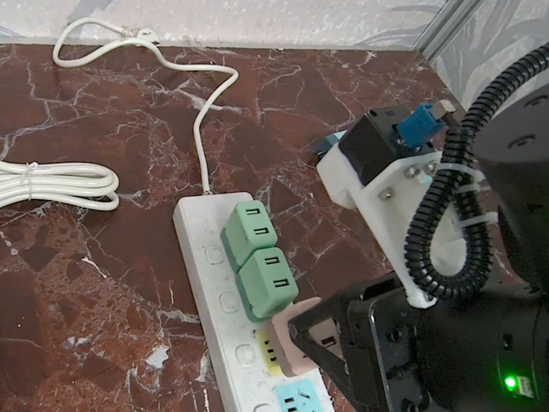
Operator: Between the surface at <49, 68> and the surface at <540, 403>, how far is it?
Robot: 0.488 meters
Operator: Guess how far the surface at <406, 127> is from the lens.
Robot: 0.228 meters
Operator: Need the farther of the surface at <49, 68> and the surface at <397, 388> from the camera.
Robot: the surface at <49, 68>
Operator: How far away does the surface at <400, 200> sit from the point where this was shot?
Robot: 0.233 meters
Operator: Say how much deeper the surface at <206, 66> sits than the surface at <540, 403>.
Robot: 0.356 meters
